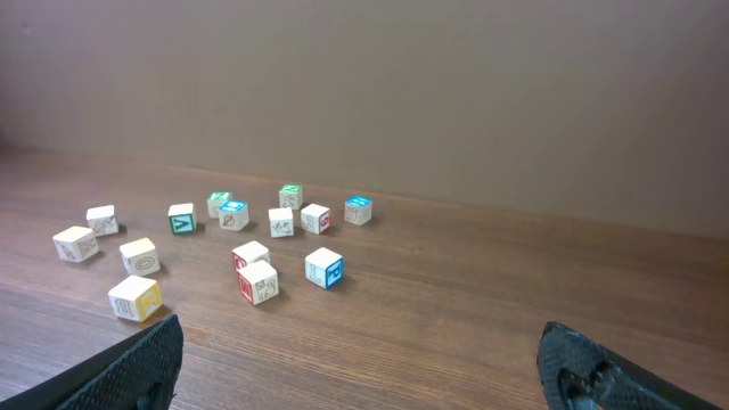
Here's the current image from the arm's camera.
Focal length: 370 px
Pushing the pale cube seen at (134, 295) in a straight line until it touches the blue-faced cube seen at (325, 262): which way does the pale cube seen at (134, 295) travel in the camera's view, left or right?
right
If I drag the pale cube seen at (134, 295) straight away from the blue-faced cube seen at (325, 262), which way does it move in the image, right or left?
left
